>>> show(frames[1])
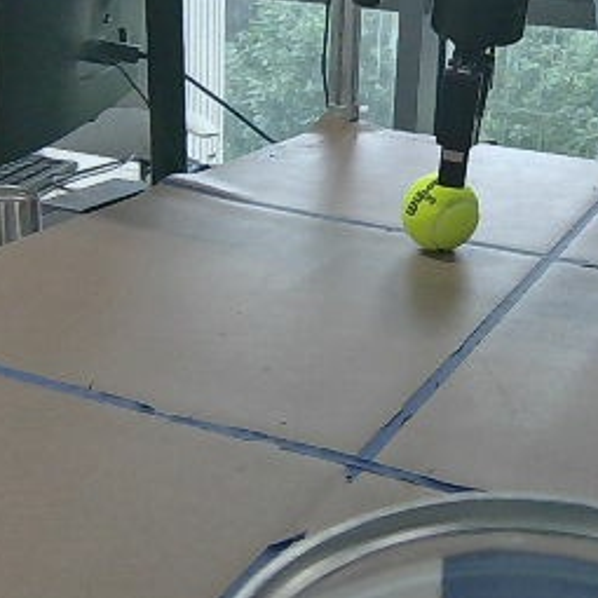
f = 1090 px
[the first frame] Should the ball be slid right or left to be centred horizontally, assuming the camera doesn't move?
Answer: Left
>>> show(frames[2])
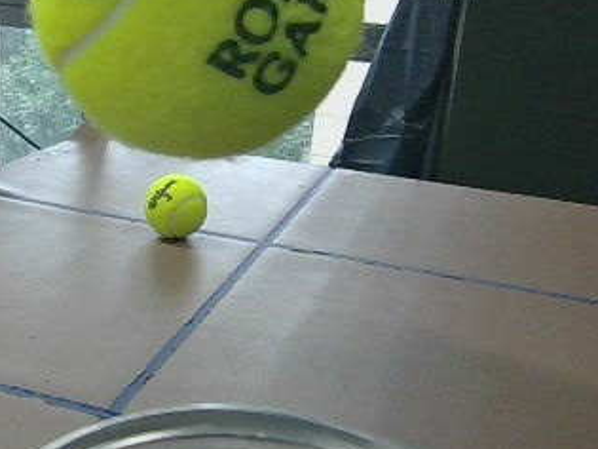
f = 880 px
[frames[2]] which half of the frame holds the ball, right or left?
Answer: Left
